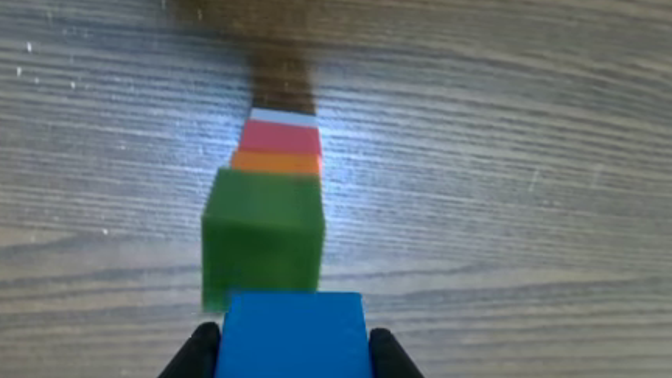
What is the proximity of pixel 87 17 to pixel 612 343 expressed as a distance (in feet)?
0.926

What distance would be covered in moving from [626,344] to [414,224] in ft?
0.439

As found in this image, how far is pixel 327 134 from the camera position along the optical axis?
0.675ft

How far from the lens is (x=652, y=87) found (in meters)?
0.213

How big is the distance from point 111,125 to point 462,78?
14.0cm

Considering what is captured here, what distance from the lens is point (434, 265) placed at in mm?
238

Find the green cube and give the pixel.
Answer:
(265, 232)

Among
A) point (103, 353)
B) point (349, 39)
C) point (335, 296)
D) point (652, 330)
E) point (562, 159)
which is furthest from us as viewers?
point (652, 330)

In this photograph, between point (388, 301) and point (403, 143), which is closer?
point (403, 143)

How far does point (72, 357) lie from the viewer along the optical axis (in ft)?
0.792

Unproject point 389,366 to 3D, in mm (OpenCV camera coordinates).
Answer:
(8, 27, 77)

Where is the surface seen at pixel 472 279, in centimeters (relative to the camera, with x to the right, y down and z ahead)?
(6.3, 4.2, 24.3)

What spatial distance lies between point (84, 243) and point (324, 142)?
0.380 feet

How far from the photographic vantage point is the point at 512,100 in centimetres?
20.8

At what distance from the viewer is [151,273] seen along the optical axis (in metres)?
0.226

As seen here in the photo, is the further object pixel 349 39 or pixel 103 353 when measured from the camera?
pixel 103 353

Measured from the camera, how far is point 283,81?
0.645 ft

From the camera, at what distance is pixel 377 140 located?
0.210m
